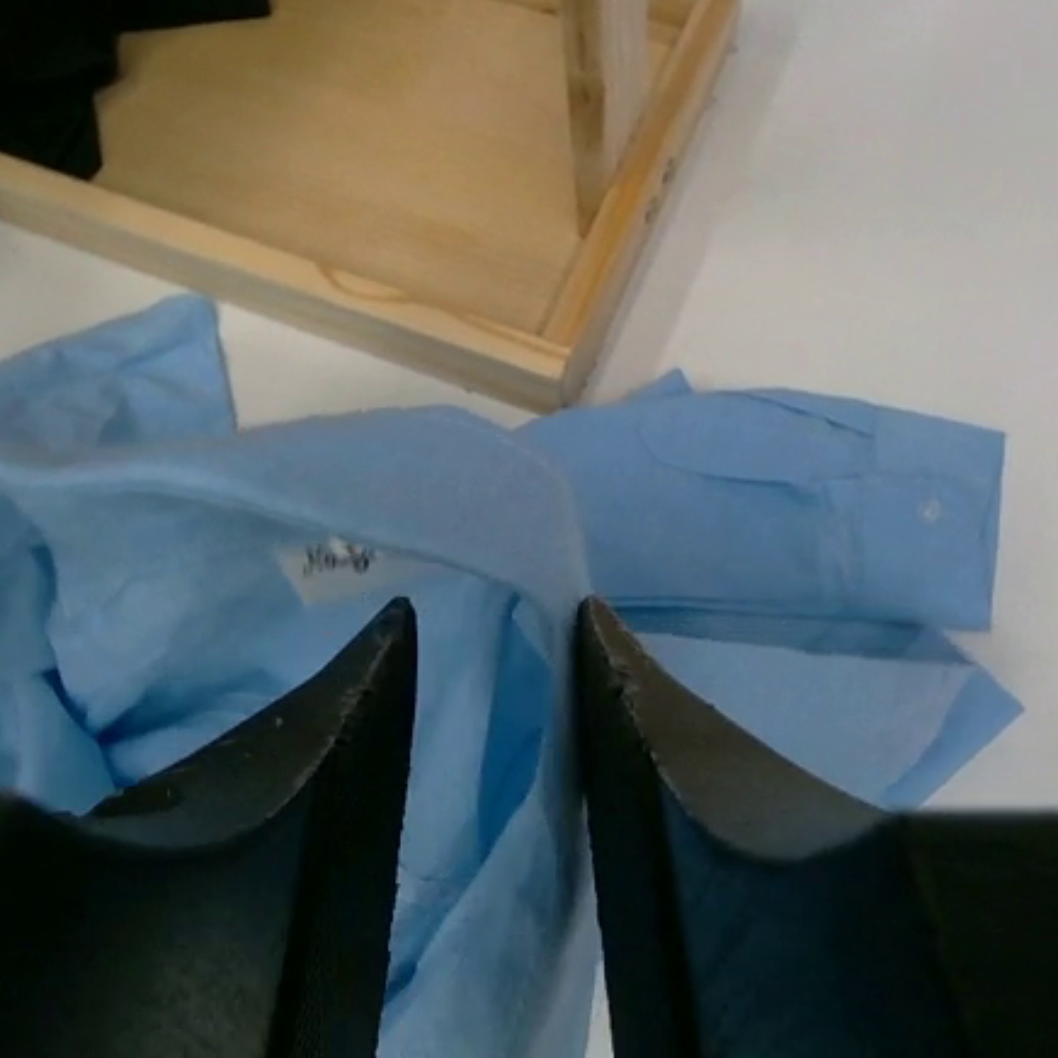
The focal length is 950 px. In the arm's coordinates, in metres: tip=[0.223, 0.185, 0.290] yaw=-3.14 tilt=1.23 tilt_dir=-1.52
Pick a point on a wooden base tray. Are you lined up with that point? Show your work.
Wooden base tray: pixel (348, 166)
Spot straight below the gripper: (575, 755)
Gap right in the picture ~ -0.117 m
Gap up in the picture ~ 0.303 m
Picture right, in the arm's axes = (cos(yaw), sin(yaw)) = (cos(-3.14), sin(-3.14)) = (-1.000, -0.002)
Picture up, in the arm's axes = (-sin(yaw), cos(yaw)) = (0.002, -1.000)
Move = gap right * picture right + gap up * picture up = -0.117 * (-1.000, -0.002) + 0.303 * (0.002, -1.000) = (0.118, -0.303) m
New position = tip + move = (0.223, 0.185) + (0.118, -0.303) = (0.341, -0.118) m
Length of the move = sqrt(0.118**2 + (-0.303)**2) = 0.325 m
Lined up (within 0.02 m)? 0.325 >= 0.02, so no
